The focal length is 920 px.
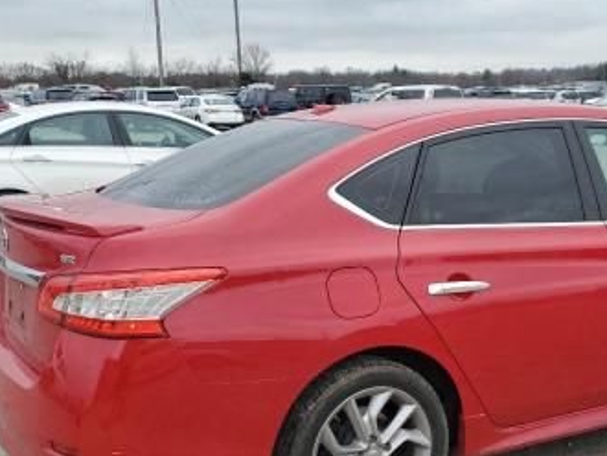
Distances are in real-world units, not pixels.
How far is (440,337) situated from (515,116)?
1.06m

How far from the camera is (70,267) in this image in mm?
3141

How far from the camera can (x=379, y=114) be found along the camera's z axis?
12.8 feet

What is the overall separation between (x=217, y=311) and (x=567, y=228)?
154cm

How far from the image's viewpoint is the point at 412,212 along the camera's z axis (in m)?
3.46

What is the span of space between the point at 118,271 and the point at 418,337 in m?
1.07

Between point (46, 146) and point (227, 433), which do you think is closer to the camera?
point (227, 433)

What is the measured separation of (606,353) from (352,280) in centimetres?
127

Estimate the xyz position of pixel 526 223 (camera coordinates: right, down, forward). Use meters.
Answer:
(0.90, -0.02, 3.65)

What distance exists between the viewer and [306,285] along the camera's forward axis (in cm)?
316

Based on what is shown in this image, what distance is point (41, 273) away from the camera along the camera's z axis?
10.8ft

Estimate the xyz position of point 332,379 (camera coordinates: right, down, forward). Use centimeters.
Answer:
(10, 53, 322)

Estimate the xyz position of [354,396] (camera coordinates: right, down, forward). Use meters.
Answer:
(0.18, 0.60, 3.25)

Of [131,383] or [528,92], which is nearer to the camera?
[131,383]

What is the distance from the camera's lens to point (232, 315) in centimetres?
305

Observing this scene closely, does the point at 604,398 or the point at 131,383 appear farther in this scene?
the point at 604,398

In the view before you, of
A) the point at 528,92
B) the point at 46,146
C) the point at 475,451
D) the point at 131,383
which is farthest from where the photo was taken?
the point at 528,92

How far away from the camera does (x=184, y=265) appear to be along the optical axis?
3.06 meters

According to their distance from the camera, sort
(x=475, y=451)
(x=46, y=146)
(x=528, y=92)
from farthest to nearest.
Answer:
1. (x=528, y=92)
2. (x=46, y=146)
3. (x=475, y=451)

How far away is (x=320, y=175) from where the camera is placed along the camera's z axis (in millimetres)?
3411

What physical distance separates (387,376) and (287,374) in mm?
396

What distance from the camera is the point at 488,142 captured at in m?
3.74

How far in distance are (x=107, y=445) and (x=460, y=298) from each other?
4.43 feet
